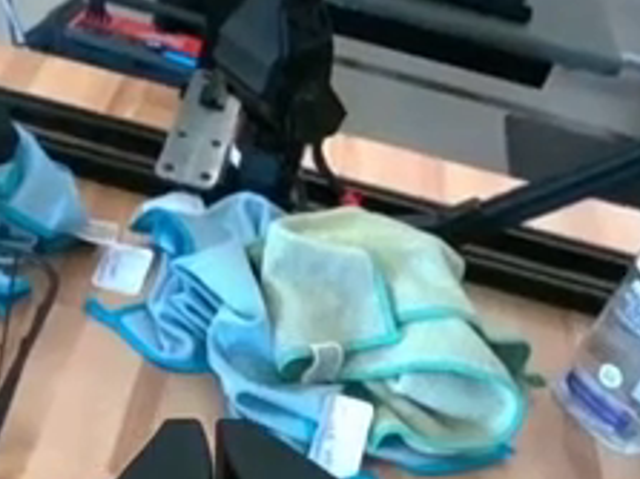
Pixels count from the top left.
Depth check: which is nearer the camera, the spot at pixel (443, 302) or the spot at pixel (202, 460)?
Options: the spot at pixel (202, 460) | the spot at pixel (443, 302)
the spot at pixel (202, 460)
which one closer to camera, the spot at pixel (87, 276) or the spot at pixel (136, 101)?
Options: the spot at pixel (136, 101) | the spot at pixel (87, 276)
the spot at pixel (87, 276)
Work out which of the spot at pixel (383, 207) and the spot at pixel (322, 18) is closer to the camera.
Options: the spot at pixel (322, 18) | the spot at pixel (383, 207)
the spot at pixel (322, 18)
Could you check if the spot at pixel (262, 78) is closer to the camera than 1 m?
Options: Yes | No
Yes
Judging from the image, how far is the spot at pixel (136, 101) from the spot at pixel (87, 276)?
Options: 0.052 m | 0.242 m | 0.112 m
0.242 m
